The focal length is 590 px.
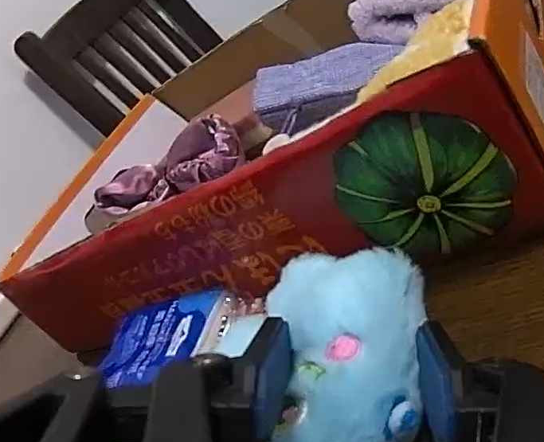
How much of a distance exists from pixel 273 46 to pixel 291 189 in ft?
0.811

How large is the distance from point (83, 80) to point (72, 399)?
2.926 feet

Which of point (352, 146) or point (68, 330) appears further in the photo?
point (68, 330)

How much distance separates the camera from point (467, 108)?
0.151 metres

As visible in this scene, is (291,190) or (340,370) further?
(291,190)

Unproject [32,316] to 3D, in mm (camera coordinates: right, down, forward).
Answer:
(-148, 59, 341)

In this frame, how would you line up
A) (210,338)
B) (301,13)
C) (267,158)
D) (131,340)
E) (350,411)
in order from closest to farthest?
(350,411)
(267,158)
(210,338)
(131,340)
(301,13)

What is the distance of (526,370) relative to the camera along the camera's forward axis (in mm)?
93

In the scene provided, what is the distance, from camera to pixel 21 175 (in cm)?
86.6

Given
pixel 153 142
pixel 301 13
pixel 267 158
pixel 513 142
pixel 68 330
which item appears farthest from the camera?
pixel 153 142

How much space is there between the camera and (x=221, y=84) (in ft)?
1.467

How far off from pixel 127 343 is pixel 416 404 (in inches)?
6.40

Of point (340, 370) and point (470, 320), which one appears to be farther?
point (470, 320)

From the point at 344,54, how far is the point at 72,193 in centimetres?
22.2

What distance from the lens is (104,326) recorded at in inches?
12.35

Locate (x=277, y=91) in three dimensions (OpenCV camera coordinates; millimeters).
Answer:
(2, -69, 311)

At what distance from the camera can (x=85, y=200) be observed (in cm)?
41.6

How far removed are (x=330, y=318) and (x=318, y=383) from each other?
1.7 cm

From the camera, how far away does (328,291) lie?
0.481 ft

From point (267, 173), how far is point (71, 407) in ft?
0.383

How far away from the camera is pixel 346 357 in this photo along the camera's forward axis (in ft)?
0.439

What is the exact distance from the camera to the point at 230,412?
3.81 inches

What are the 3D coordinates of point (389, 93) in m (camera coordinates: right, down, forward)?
(0.032, -0.035, 0.157)
